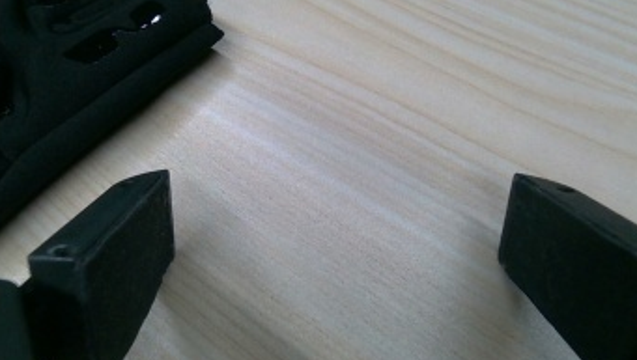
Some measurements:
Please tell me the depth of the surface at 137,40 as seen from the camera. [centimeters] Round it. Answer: 12 cm or so.
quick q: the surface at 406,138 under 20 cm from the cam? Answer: Yes.
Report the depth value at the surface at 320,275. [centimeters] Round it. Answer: Estimated at 10 cm.
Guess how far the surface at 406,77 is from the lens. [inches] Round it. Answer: 5 in from the camera.
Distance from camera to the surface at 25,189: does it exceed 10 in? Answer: No.
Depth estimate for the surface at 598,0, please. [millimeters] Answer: Somewhere near 148 mm.
